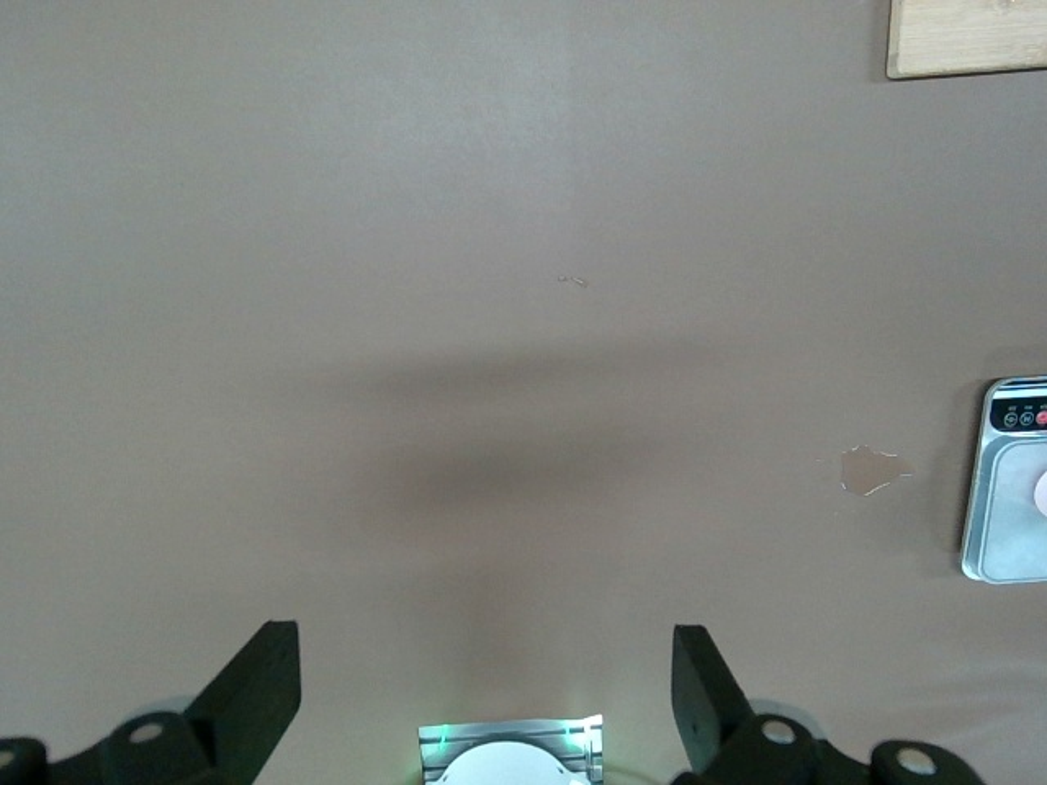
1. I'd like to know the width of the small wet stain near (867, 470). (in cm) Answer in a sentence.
In reality, the small wet stain near (867, 470) is 5.4cm wide.
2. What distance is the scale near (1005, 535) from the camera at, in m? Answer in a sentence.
The scale near (1005, 535) appears at a camera distance of 0.579m.
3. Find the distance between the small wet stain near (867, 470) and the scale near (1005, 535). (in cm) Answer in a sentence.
The distance from the small wet stain near (867, 470) to the scale near (1005, 535) is 13.4cm.
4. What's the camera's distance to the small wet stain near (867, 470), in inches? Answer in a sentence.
Measured from the camera, the small wet stain near (867, 470) is 23.5in away.
